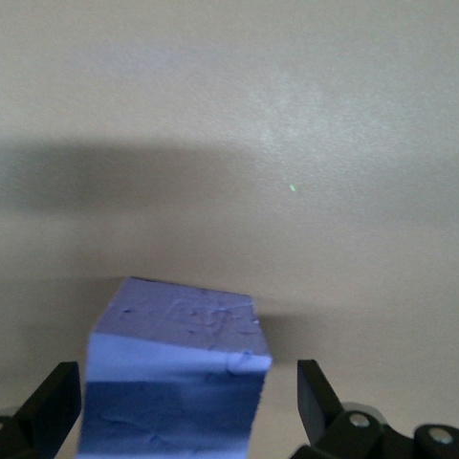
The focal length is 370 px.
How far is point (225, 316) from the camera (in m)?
0.151
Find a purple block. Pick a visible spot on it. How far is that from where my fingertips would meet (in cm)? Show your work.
Where the fingertips would meet: pixel (189, 365), depth ≈ 16.4 cm
Purple block: pixel (178, 365), depth ≈ 12.3 cm
Ahead = object depth - fingertip depth = 12.3 - 16.4 = -4.1 cm
Right of the fingertips ≈ -0.1 cm
Down from the fingertips ≈ -1.5 cm
Straight-line distance = √(ahead² + right² + down²) = √((-4.1)² + (-0.1)² + (-1.5)²) = 4.4 cm
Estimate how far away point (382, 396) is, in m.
0.192
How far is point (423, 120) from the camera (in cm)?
16.4
